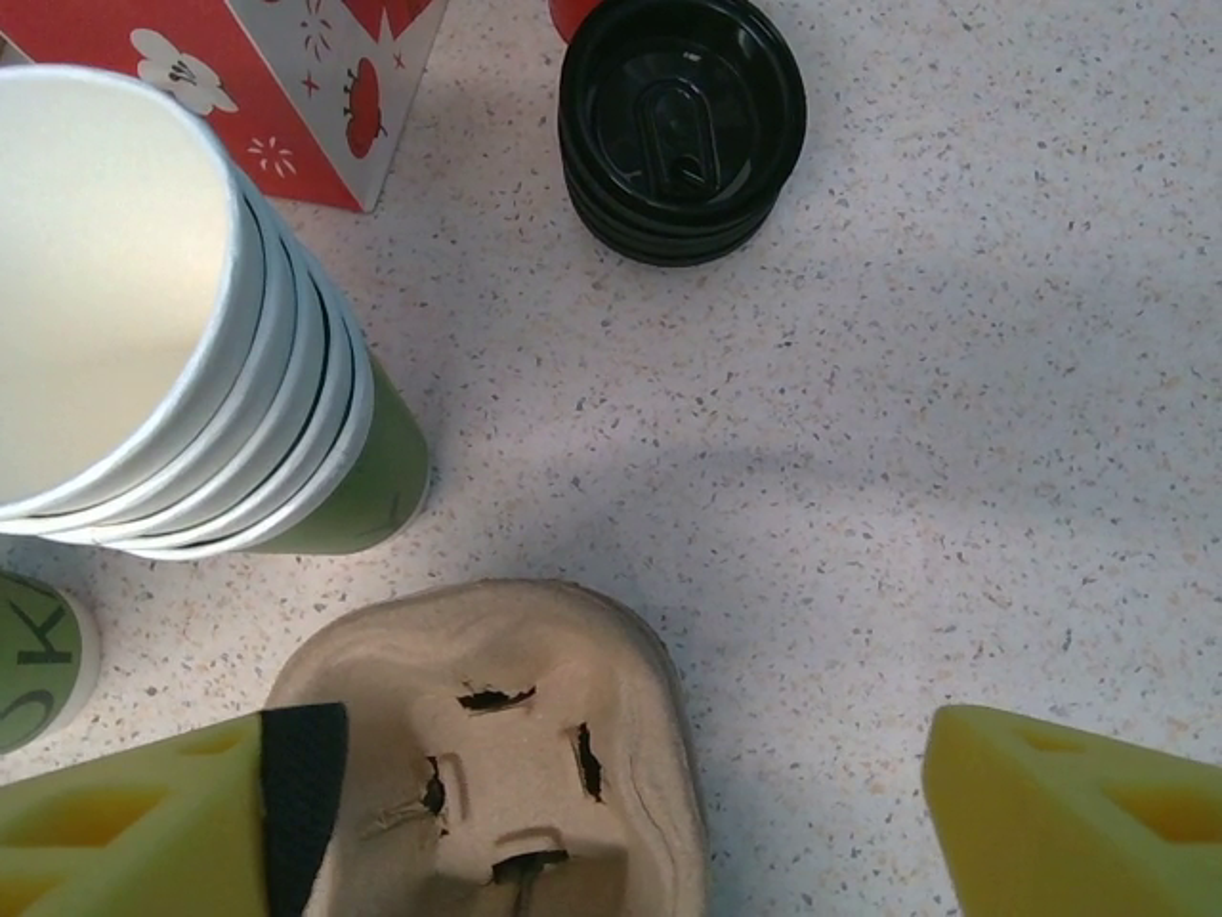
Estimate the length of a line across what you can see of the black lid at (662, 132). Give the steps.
True size ≈ 8.8 cm
Opposite edges: (560, 132), (804, 132)
Size in pixels = 804 − 560 = 244 px
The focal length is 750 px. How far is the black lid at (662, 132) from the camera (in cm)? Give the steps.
Distance from the camera = focal length × true size ÷ size in pixels = 750 × 8.8 ÷ 244 = 27.0 cm
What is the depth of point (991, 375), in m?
0.297
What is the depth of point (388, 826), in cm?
19.7
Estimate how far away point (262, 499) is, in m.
0.168
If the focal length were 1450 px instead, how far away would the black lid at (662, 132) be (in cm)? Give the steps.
Distance from the camera = focal length × true size ÷ size in pixels = 1450 × 8.8 ÷ 244 = 52.3 cm
